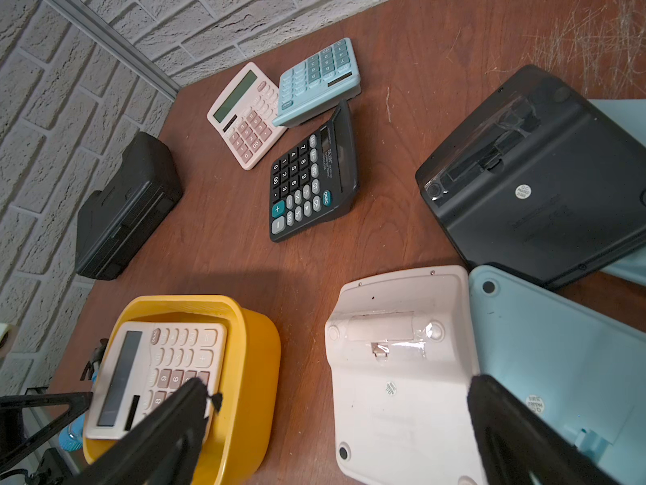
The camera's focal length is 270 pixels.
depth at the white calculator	0.19 m
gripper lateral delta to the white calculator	right: 0.04 m
